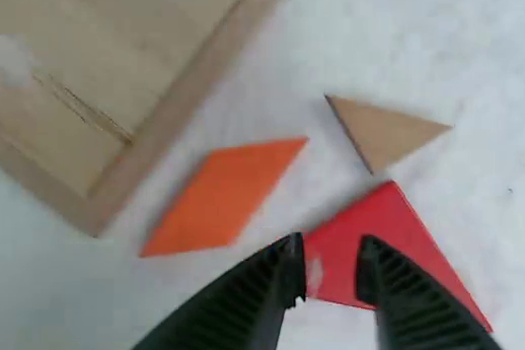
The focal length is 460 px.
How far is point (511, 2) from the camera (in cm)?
18.9
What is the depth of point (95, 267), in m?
0.182
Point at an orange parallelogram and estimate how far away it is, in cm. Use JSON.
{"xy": [225, 195], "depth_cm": 18.1}
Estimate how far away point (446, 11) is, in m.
0.189
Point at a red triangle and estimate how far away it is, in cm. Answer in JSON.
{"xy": [405, 230], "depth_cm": 18.3}
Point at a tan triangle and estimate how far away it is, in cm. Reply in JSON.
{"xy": [385, 132], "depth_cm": 18.3}
